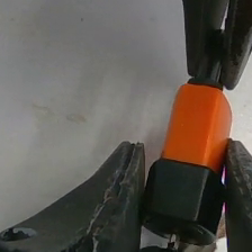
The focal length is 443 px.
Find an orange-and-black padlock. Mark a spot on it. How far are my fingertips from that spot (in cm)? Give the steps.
Where the fingertips would meet: pixel (185, 152), depth ≈ 14.9 cm
Orange-and-black padlock: pixel (198, 123), depth ≈ 12.9 cm
Ahead = object depth - fingertip depth = 12.9 - 14.9 = -2.0 cm
Right of the fingertips ≈ 0.4 cm
Down from the fingertips ≈ -1.1 cm
Total distance = sqrt(ahead^2 + right^2 + down^2) = sqrt((-2.0)^2 + 0.4^2 + (-1.1)^2) = 2.3 cm
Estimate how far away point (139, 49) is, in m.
0.186
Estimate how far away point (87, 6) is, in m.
0.186
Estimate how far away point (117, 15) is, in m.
0.189
